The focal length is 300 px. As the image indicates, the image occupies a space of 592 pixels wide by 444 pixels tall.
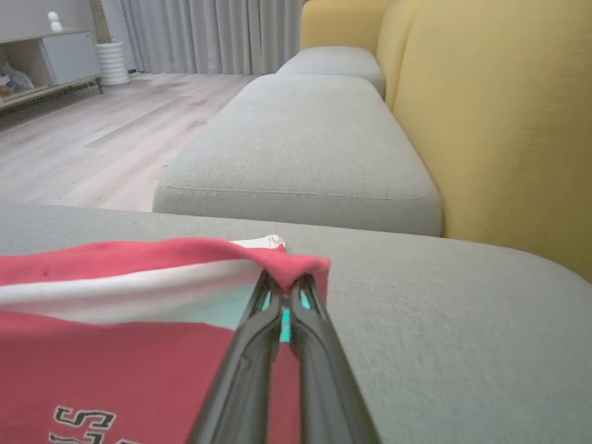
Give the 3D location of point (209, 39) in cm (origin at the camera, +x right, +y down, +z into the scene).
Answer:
(-92.2, -193.0, 331.1)

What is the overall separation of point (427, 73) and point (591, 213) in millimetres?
631

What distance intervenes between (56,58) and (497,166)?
289.6cm

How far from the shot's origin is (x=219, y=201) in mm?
554

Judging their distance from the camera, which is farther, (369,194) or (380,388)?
(369,194)

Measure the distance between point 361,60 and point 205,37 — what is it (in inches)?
87.18

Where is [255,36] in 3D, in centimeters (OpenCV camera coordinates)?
(-42.1, -190.8, 325.1)

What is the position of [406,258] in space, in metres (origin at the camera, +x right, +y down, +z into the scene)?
(0.125, 0.041, 0.350)

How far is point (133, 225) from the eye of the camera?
386 millimetres

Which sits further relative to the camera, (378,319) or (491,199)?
(491,199)

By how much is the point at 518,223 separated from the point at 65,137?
86.72 inches

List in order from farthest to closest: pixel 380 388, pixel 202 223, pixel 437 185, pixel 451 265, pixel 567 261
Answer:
pixel 437 185 → pixel 567 261 → pixel 202 223 → pixel 451 265 → pixel 380 388

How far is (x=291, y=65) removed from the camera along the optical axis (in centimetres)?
181.4

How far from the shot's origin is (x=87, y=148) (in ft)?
5.350

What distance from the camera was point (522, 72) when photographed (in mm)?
420

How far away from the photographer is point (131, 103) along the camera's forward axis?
7.861ft

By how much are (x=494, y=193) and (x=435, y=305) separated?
27.8 cm

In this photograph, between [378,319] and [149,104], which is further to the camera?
[149,104]

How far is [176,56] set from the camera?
3429mm

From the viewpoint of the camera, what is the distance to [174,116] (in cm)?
211.2

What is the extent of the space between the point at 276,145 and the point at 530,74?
1.379ft

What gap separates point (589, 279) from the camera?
0.480 meters

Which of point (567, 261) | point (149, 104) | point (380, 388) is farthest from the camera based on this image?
point (149, 104)
